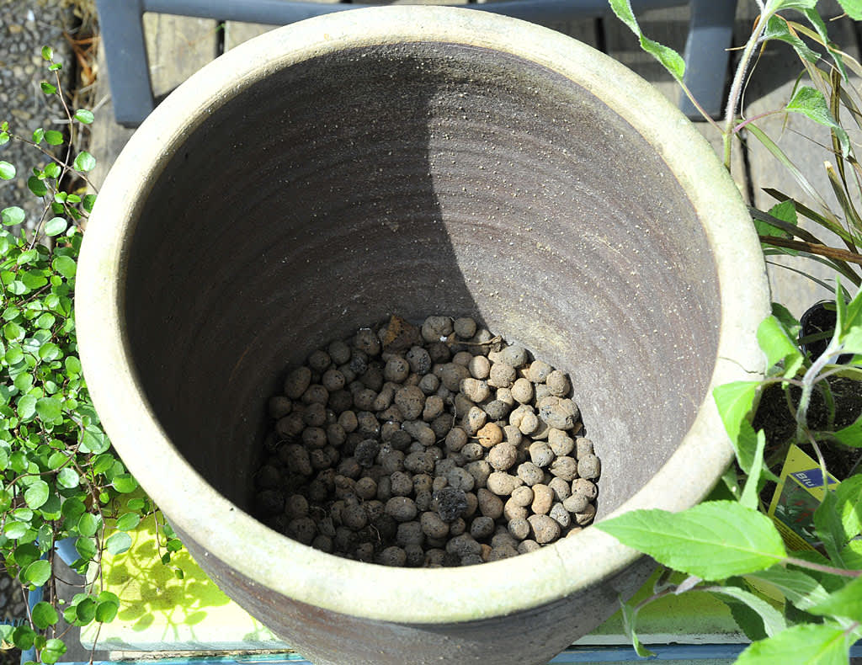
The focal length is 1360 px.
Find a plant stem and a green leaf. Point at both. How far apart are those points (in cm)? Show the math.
Plant stem: at (741, 81), depth: about 67.7 cm
Green leaf: at (702, 539), depth: about 54.5 cm
Difference in the image plane: about 21.2 cm
Depth difference = 67.7 - 54.5 = 13.2 cm
Total distance = sqrt(difference in the image plane^2 + depth difference^2) = sqrt(21.2^2 + 13.2^2) = 25.0 cm
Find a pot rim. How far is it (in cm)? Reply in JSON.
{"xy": [355, 575], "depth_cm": 56.2}
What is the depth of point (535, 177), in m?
0.748
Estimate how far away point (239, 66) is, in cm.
66.5
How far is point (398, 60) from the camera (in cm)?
69.5
